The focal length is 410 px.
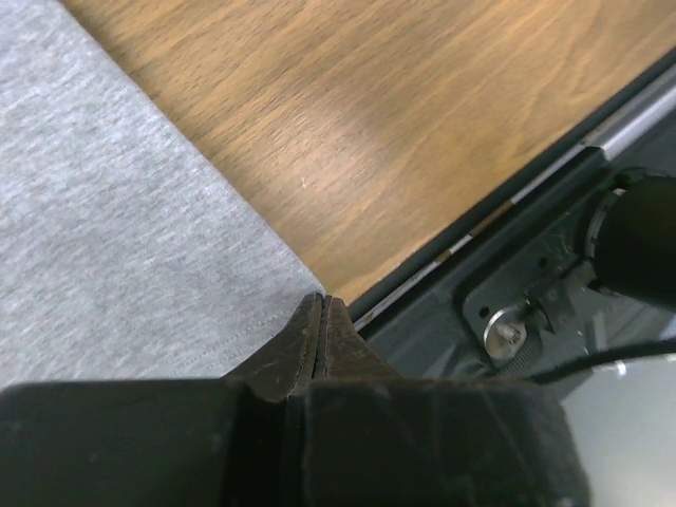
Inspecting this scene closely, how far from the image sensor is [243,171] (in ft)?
0.510

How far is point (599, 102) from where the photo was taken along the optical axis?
0.201 metres

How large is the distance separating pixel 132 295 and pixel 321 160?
0.089 metres

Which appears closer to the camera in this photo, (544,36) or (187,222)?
(187,222)

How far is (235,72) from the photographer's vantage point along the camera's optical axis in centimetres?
14.5

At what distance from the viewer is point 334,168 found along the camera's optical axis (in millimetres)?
167

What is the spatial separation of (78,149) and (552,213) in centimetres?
20.8

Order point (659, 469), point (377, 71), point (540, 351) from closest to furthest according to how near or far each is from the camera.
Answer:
point (377, 71) < point (540, 351) < point (659, 469)

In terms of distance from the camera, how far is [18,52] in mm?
123

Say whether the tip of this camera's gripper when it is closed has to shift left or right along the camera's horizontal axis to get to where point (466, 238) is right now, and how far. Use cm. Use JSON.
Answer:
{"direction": "right", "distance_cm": 6.9}

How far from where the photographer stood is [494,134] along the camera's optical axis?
186mm

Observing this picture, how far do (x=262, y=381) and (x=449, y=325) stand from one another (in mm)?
153

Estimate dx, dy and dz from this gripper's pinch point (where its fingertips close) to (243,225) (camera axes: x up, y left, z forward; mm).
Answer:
(29, 32, 11)

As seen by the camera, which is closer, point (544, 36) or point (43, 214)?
point (43, 214)

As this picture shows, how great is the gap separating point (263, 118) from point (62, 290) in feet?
0.311

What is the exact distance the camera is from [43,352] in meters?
0.150

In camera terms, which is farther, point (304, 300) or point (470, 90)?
point (470, 90)

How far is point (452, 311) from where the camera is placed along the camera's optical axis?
208mm

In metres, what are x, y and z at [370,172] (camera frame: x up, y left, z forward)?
(0.036, -0.012, 0.172)

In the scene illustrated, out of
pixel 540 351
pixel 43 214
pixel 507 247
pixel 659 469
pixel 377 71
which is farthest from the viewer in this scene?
pixel 659 469

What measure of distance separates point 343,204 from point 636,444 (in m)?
0.294

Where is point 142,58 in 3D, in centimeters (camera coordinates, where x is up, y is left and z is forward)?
(6.6, 6.5, 13.4)

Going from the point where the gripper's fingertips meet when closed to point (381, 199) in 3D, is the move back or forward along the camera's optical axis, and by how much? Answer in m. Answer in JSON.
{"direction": "forward", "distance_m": 0.028}

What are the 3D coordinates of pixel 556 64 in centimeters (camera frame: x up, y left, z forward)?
(8.9, -9.8, 18.6)

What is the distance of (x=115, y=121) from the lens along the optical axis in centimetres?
13.6

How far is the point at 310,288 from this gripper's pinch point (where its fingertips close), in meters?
0.029

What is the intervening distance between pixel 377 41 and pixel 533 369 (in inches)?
7.50
